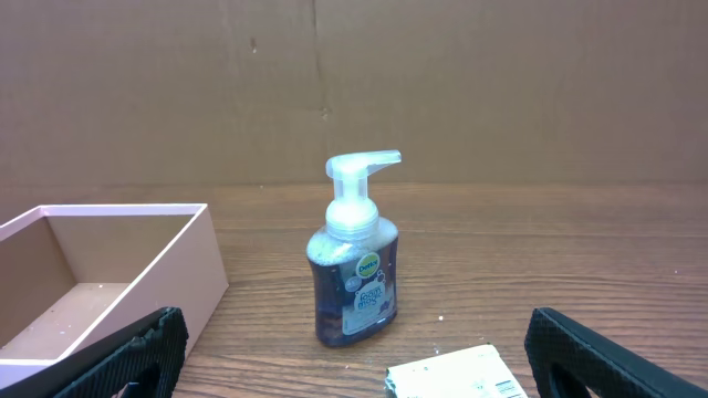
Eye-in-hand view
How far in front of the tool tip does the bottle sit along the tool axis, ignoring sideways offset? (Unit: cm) 16.3
